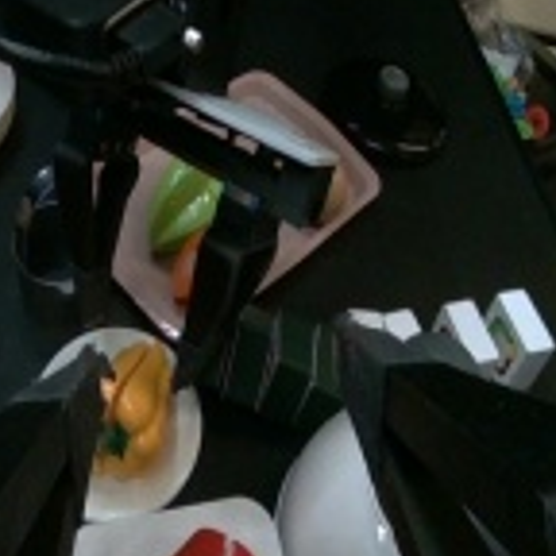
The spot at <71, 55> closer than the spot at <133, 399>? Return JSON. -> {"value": true}
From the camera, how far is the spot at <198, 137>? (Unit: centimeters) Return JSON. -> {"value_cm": 21.5}
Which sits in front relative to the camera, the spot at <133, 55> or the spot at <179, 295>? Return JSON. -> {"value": "spot at <133, 55>"}
